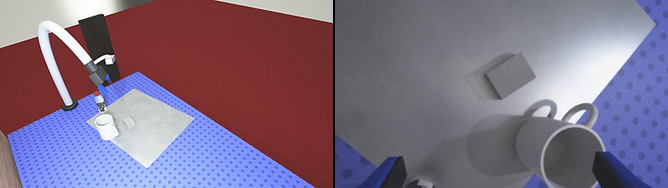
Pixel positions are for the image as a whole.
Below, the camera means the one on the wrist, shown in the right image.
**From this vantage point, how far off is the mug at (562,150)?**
0.338 m

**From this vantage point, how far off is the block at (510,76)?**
0.303 m

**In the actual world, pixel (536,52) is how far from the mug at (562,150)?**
0.151 m

